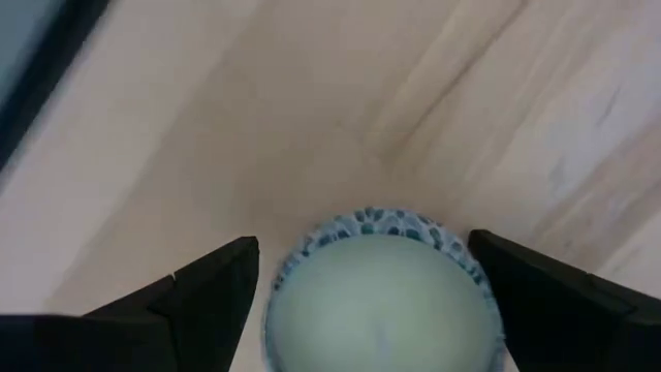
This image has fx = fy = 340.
What depth does the camera see the spot at pixel x=341, y=62 at? Reply in plain English.
Its depth is about 11.6 cm.
What depth does the camera see the spot at pixel x=328, y=87 at? Reply in plain English.
Its depth is about 11.7 cm.
What depth does the camera see the spot at pixel x=309, y=129 at? Reply in plain English.
Its depth is about 12.0 cm.
